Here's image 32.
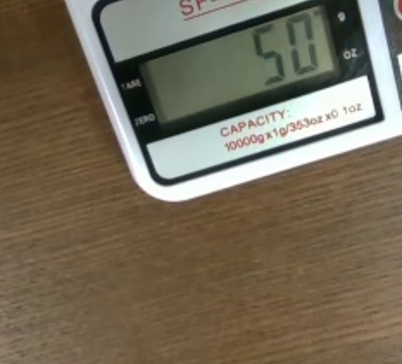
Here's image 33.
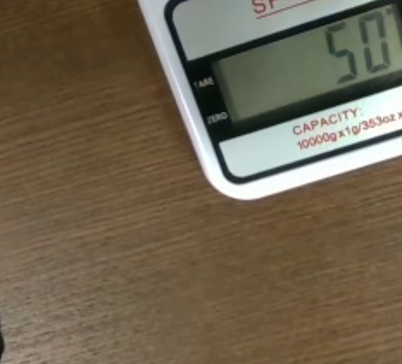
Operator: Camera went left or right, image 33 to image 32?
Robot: right
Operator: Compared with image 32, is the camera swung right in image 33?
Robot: no
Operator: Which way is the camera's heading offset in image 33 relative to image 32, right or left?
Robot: left
